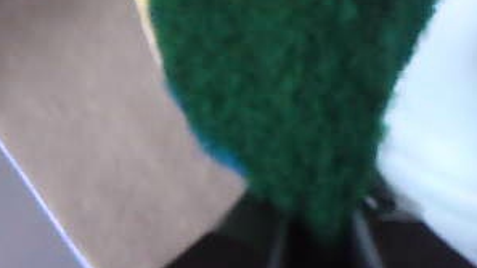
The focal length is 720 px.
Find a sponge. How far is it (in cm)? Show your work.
Position in the image: (281, 29)
Edge pixels: (141, 17), (385, 104)
Span in pixels = √((385 - 141)² + (104 - 17)²) = 259 px
True span ≈ 3.8 cm
Distance = focal length · true span / span in pixels = 720 · 3.8 / 259 = 10.6 cm
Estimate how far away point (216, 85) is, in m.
0.105
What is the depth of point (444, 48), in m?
0.277
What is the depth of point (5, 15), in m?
0.364
